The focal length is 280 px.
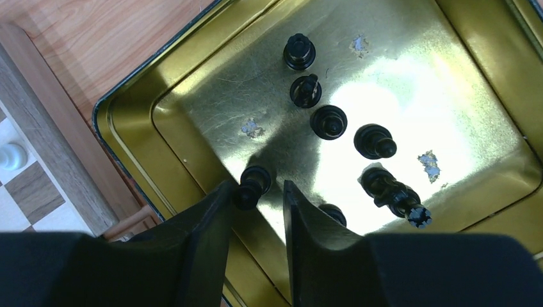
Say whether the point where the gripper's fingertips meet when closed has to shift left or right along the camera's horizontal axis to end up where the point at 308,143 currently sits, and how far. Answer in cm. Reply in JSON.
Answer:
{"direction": "right", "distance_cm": 2.9}

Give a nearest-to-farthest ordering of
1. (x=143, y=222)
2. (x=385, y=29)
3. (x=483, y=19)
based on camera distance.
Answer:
(x=483, y=19)
(x=385, y=29)
(x=143, y=222)

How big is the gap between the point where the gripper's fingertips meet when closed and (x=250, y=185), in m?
0.006

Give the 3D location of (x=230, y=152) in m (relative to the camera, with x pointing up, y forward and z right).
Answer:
(0.000, 0.171, -0.024)

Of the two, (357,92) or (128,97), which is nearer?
(128,97)

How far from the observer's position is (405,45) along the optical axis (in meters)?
0.148

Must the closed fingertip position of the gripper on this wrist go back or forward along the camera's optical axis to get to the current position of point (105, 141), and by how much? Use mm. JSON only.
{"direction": "back", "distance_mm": 25}

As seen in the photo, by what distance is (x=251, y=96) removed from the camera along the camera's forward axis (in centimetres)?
16.3

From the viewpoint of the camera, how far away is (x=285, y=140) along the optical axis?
0.165m

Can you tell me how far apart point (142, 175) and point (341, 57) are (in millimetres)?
122

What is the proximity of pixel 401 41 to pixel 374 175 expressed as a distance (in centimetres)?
7.5

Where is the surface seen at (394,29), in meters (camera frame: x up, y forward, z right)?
(0.066, 0.147, 0.068)

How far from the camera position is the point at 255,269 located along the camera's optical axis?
17.4 cm

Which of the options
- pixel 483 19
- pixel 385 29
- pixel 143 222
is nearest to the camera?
pixel 483 19

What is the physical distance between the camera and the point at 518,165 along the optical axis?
0.151 m

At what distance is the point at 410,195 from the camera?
0.480 feet

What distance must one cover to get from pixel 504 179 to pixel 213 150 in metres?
0.168

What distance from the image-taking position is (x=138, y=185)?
0.414 ft

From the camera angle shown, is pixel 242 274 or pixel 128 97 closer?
pixel 128 97

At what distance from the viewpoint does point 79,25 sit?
0.172 metres

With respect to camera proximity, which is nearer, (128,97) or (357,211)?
(128,97)

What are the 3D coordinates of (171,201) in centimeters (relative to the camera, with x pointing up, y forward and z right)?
(-2.5, 14.0, -5.0)

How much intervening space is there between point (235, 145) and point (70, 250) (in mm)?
138

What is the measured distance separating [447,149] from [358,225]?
0.220 ft

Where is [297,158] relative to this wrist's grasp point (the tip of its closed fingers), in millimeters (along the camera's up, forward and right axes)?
(16, 17, 23)

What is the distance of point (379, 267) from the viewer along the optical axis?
0.101ft

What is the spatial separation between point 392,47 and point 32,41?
0.729 feet
